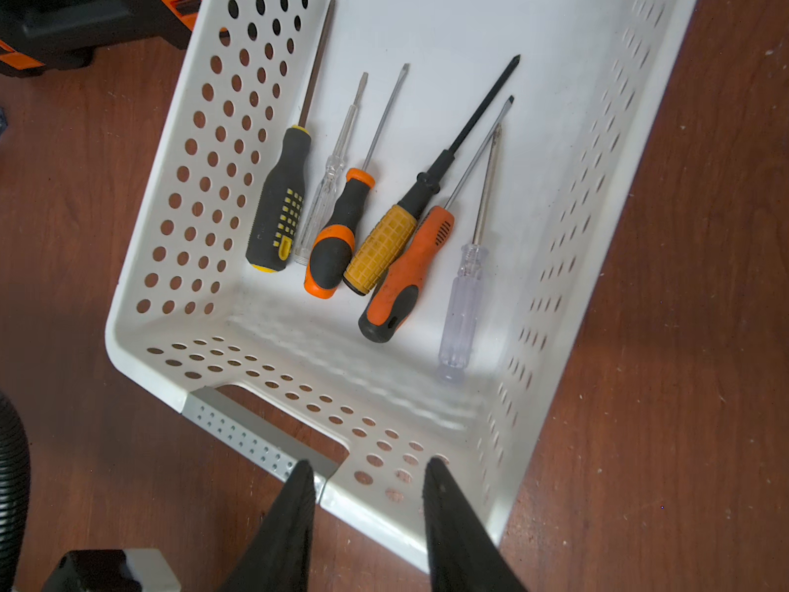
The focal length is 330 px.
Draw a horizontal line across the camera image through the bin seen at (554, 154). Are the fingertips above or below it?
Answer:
below
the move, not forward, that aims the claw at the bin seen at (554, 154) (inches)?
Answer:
right 4.3 inches; up 2.6 inches
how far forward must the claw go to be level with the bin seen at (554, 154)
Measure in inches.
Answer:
5.6 inches
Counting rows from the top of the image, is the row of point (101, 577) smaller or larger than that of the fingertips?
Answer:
larger
